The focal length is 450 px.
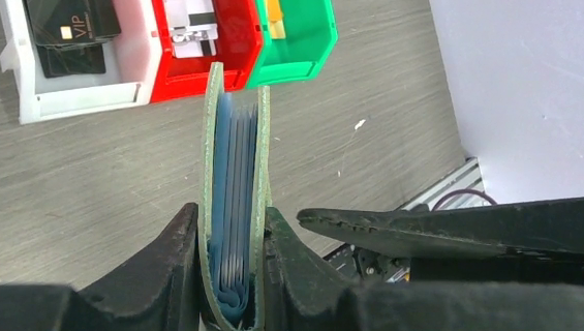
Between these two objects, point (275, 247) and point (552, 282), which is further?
point (552, 282)

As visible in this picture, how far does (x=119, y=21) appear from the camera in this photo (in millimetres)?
410

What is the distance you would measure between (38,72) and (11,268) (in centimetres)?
17.7

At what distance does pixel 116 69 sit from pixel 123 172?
0.342ft

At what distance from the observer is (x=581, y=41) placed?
745 mm

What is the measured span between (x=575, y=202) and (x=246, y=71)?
14.54 inches

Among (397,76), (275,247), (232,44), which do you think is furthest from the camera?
(397,76)

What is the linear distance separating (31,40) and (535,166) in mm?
825

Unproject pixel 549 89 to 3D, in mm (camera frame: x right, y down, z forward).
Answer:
(423, -127, 796)

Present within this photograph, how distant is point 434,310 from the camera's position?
0.035 metres

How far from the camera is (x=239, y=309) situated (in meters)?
0.118

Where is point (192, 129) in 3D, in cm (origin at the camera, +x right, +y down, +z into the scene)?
(-11.3, -4.0, 49.4)

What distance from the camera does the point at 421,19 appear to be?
2.737 feet

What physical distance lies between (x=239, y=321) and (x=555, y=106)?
2.709ft

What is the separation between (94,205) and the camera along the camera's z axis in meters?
0.414

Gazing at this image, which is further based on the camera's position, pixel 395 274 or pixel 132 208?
pixel 395 274

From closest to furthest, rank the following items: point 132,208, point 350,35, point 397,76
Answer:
1. point 132,208
2. point 350,35
3. point 397,76

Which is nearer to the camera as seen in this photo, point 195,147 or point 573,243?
point 573,243

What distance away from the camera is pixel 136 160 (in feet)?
1.465

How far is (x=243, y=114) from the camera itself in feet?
0.411

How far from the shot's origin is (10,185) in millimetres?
364

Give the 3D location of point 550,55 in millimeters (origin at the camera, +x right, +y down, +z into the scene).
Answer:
(416, -180, 777)

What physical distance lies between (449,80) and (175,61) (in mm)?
599
